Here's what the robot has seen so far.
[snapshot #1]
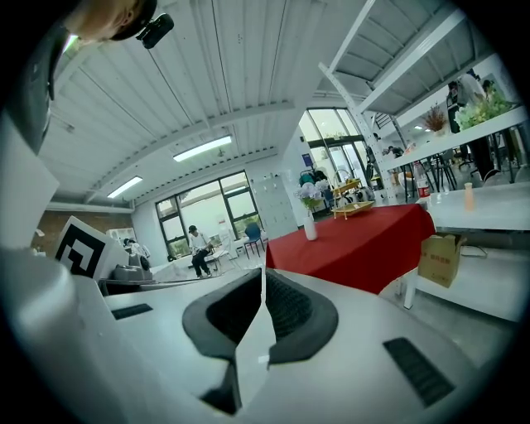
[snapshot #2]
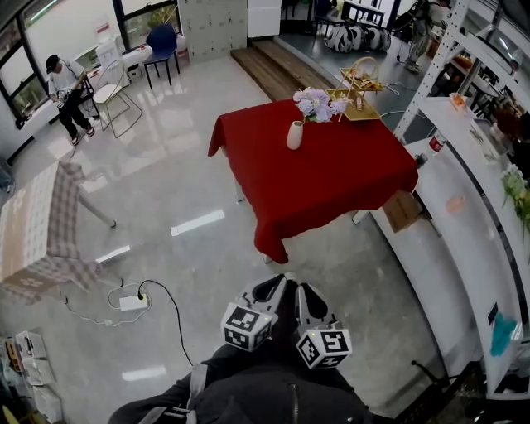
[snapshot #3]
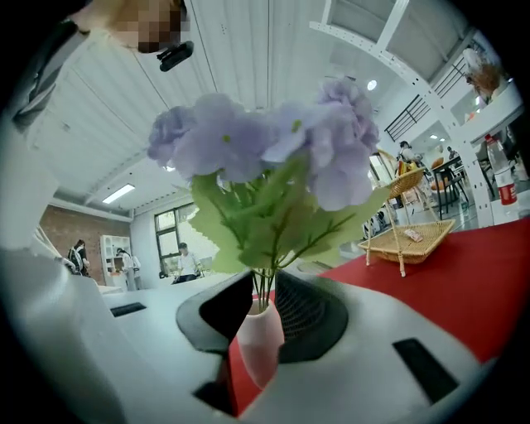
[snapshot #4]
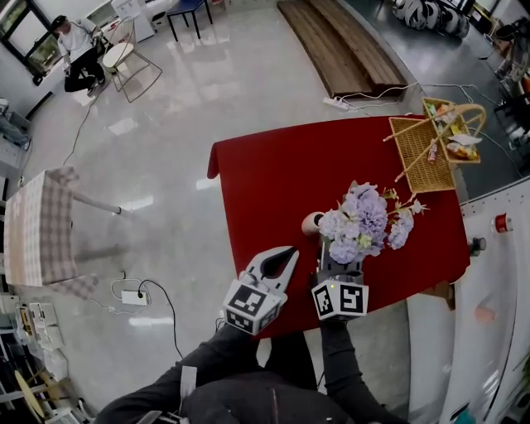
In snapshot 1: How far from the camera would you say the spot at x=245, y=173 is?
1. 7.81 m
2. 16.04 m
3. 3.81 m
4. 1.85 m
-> 3. 3.81 m
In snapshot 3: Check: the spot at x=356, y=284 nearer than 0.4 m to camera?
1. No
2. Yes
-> 2. Yes
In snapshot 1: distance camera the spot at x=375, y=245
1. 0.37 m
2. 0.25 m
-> 1. 0.37 m
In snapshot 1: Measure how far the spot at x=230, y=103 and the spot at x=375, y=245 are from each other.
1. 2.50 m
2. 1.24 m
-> 1. 2.50 m
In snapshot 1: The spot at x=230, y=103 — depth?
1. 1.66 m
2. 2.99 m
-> 1. 1.66 m
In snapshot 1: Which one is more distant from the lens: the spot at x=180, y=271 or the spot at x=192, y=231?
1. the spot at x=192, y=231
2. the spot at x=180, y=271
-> 1. the spot at x=192, y=231
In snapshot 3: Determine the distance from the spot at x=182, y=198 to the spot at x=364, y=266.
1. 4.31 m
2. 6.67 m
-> 1. 4.31 m
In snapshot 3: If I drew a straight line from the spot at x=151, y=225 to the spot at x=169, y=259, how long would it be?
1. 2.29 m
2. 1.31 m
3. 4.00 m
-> 2. 1.31 m
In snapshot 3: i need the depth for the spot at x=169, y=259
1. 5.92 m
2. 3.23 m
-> 2. 3.23 m
